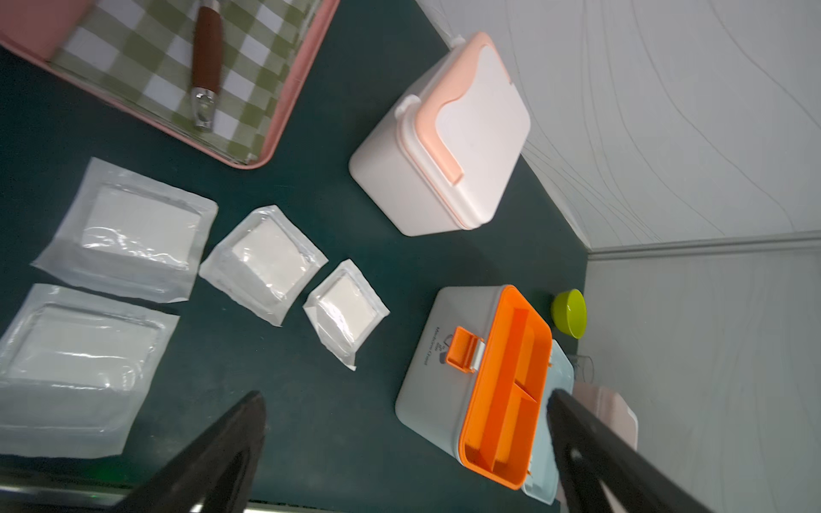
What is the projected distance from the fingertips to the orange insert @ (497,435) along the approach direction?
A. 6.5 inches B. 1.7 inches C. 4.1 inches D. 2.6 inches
A
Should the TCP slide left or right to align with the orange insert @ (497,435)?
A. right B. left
A
